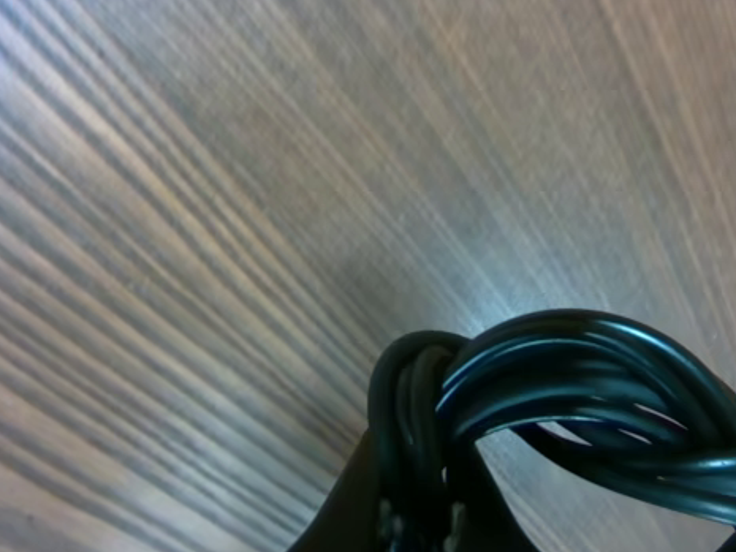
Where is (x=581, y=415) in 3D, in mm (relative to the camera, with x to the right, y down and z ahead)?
(41, 27, 95)

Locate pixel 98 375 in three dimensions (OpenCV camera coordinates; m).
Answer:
(-0.084, 0.031, 0.170)

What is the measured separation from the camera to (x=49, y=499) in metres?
0.185

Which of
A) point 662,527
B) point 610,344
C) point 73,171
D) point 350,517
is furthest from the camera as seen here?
point 662,527

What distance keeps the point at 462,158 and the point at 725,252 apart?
0.427 ft

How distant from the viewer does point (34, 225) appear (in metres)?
0.149

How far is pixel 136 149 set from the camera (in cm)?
14.5

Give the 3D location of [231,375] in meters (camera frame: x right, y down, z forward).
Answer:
(-0.045, 0.034, 0.179)

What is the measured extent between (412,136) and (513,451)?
0.478 feet

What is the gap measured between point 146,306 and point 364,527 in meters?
0.121

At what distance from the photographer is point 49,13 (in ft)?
0.427

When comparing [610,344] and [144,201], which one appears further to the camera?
[144,201]

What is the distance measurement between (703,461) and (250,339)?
0.133 meters

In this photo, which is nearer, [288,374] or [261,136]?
[261,136]

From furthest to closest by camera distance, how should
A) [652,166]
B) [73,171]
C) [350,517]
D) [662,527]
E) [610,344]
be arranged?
[662,527] > [652,166] > [73,171] > [610,344] > [350,517]

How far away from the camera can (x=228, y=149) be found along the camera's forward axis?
150 millimetres

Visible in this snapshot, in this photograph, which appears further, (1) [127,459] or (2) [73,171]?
(1) [127,459]

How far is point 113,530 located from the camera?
195 millimetres

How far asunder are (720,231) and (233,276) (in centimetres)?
19.1

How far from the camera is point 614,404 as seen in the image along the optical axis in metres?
0.094

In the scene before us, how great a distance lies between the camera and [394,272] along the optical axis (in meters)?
0.176

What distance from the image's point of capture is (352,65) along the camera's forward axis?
147 millimetres

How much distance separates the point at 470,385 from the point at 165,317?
0.108 metres
